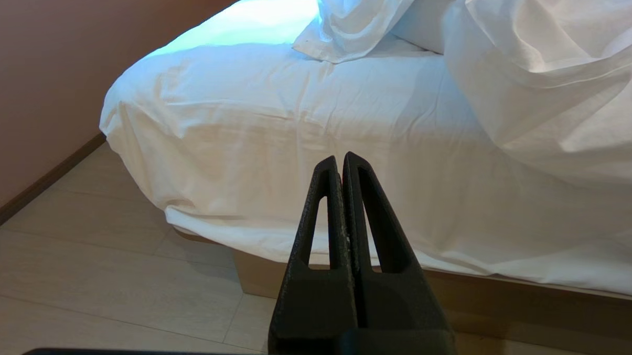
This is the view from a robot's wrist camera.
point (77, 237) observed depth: 1028 mm
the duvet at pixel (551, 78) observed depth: 234 mm
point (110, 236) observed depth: 1026 mm
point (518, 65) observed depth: 235 mm
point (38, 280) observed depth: 911 mm
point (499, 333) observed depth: 728 mm
